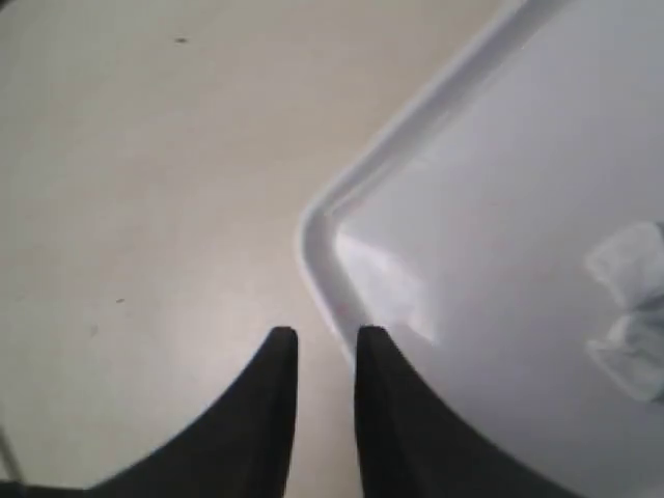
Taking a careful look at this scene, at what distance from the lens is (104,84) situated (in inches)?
18.31

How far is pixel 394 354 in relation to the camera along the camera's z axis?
0.102 meters

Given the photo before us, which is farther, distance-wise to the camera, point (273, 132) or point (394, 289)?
point (273, 132)

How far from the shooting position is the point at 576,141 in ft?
0.694

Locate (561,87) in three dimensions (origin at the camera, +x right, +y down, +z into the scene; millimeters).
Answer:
(98, -59, 217)

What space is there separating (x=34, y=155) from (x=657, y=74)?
546 millimetres

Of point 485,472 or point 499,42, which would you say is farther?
point 499,42

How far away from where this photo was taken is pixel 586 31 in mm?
214

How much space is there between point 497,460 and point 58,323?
46.6 cm

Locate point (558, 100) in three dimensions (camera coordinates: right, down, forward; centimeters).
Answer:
(9.7, -5.4, 21.7)

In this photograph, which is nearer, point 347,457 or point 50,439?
point 347,457

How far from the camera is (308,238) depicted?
0.934 feet

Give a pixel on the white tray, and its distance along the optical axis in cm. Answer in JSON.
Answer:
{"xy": [311, 223], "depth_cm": 28.4}

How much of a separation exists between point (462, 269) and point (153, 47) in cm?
32.6

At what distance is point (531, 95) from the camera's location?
224 millimetres

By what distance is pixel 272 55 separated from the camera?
1.097ft

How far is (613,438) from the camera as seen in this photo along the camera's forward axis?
0.625 feet

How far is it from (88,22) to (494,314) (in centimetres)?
47.5
